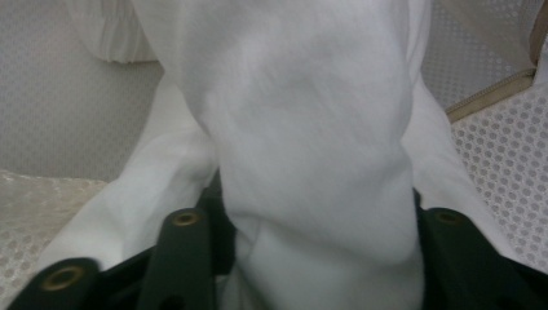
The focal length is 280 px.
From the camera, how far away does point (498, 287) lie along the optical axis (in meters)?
0.06

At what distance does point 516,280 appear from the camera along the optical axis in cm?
5.7

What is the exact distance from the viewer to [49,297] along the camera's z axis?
5.4 cm

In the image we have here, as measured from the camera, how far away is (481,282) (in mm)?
57

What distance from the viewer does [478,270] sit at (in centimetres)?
6.0
